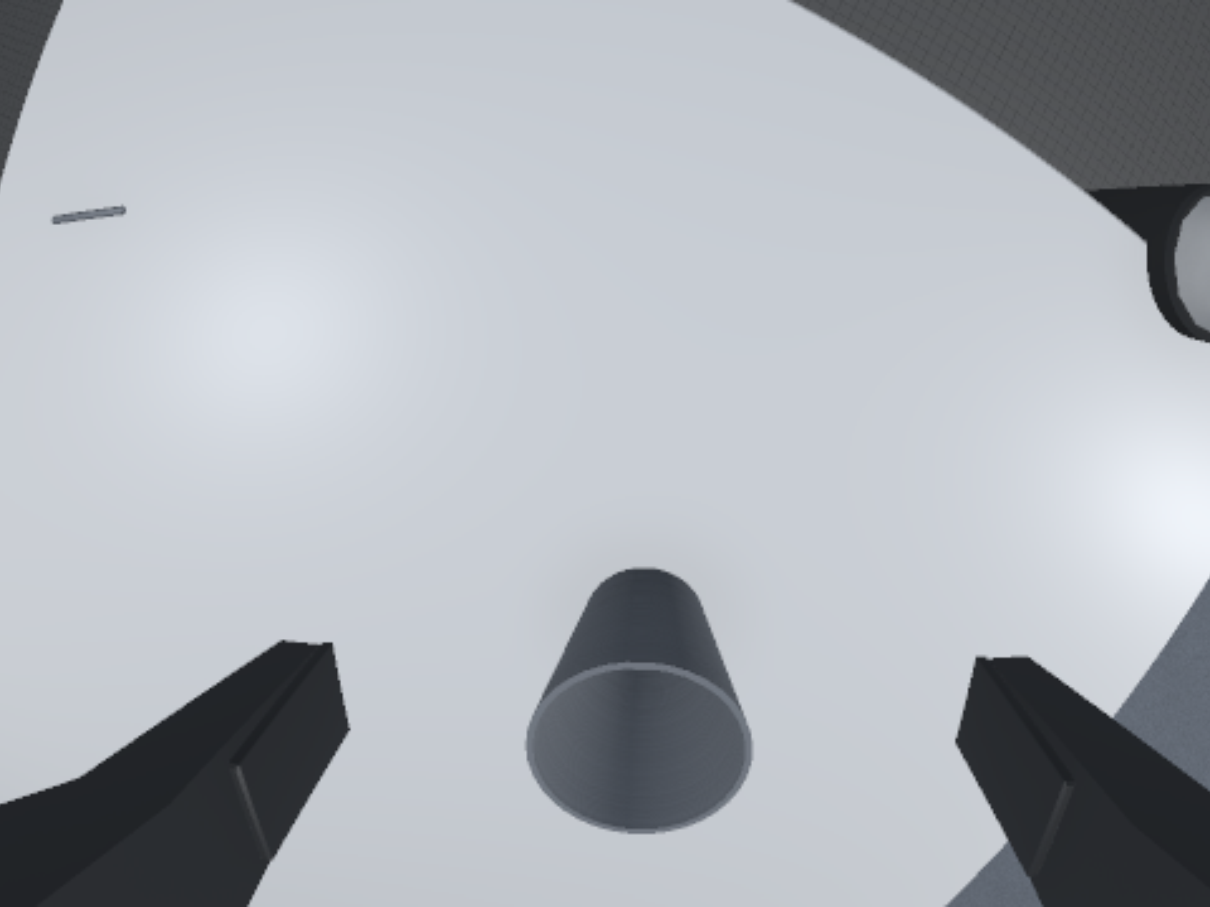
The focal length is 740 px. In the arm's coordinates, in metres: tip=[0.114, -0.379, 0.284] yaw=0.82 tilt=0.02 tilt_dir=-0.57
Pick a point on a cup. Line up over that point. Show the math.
Cup: at (641, 719)
Going straight down, the gripper lands at: (658, 382)
Offset right in the image ≈ -0.004 m
Offset up in the image ≈ -0.163 m
Image right, in the arm's axes = (cos(yaw), sin(yaw)) = (cos(0.82), sin(0.82)) = (0.682, 0.731)
Image up, in the arm's axes = (-sin(yaw), cos(yaw)) = (-0.731, 0.682)
Move = offset right × image right + offset up × image up = -0.004 × (0.682, 0.731) + (-0.163) × (-0.731, 0.682) = (0.116, -0.114) m
Target = tip + move = (0.114, -0.379) + (0.116, -0.114) = (0.230, -0.493) m
Distance to move = √(0.116² + (-0.114)²) = 0.163 m
Lined up to begin with (within 0.02 m)? 0.163 ≥ 0.02, so no
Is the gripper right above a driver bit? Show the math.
Driver bit: at (89, 215)
Going straight down, the gripper lands at: (658, 382)
Offset right in the image ≈ -0.327 m
Offset up in the image ≈ 0.100 m
Image right, in the arm's axes = (cos(yaw), sin(yaw)) = (cos(0.82), sin(0.82)) = (0.682, 0.731)
Image up, in the arm's axes = (-sin(yaw), cos(yaw)) = (-0.731, 0.682)
Move = offset right × image right + offset up × image up = -0.327 × (0.682, 0.731) + 0.100 × (-0.731, 0.682) = (-0.296, -0.171) m
Target = tip + move = (0.114, -0.379) + (-0.296, -0.171) = (-0.182, -0.550) m
Distance to move = √((-0.296)² + (-0.171)²) = 0.342 m
Lined up (within 0.02 m)? 0.342 ≥ 0.02, so no
